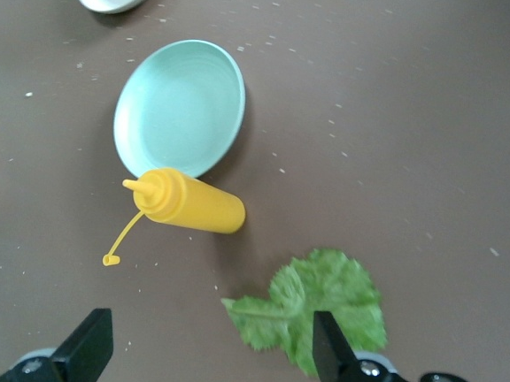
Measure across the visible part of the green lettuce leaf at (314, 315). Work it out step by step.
True size ≈ 14.2 cm
Edges: (254, 349), (372, 284)
Size in the image = √((372 − 254)² + (349 − 284)²) = 135 px
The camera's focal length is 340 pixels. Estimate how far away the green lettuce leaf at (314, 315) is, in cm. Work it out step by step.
Distance from the camera = focal length × true size / size in the image = 340 × 14.2 / 135 = 35.8 cm
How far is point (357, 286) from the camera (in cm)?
33.9
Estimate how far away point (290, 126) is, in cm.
40.1
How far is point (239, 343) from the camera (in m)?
0.383
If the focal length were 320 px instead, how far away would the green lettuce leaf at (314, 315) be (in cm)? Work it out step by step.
Distance from the camera = focal length × true size / size in the image = 320 × 14.2 / 135 = 33.7 cm
